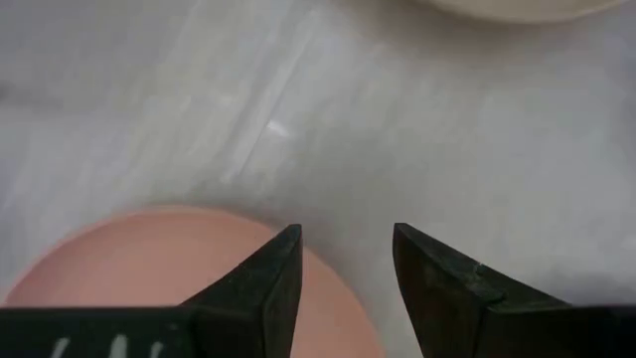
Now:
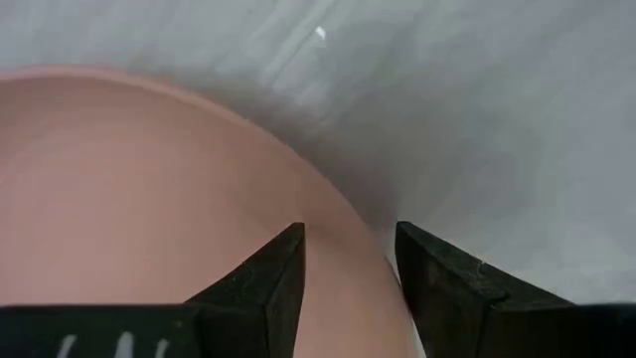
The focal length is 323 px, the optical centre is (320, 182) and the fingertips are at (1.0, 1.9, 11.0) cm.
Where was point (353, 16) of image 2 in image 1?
[297, 108]
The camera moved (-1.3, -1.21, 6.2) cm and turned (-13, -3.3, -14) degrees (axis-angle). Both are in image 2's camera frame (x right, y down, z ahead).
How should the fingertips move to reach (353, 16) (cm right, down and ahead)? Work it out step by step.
Match in image 1: (297, 108)
Lens distortion: small
Corrected for the turn = (297, 108) rotated by (13, 3.3, 14) degrees = (344, 25)
Disparity in x = 344 - 353 = -9 px, too small to triangulate
Estimated depth ~ 11.2 cm
Right of the camera = (x - centre x) * depth / focal length = (353 - 320) * 11.2 / 323 = 1.1 cm
Down from the camera = (y - centre y) * depth / focal length = (16 - 182) * 11.2 / 323 = -5.8 cm
Offset = (right, down, depth) - fingertips = (1.1, -5.8, 11.2) - (1.0, 1.9, 11.0) = (0.1, -7.7, 0.2) cm
Between the fingers? no
